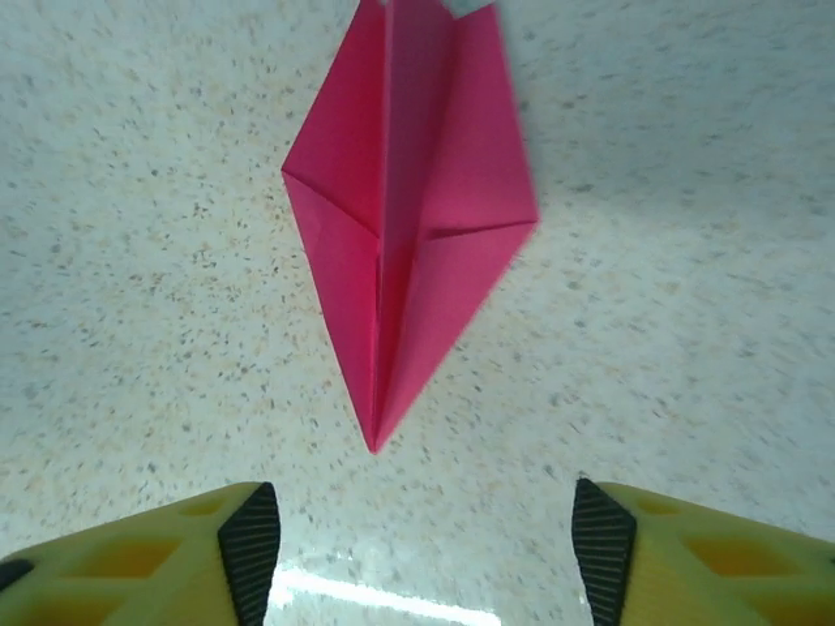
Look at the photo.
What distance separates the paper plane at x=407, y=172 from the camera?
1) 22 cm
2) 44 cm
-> 1) 22 cm
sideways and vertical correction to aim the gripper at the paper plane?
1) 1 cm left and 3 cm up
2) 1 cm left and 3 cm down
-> 1) 1 cm left and 3 cm up
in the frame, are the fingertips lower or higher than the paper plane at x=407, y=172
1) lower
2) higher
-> 1) lower
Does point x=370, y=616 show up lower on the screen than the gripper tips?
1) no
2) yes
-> 2) yes
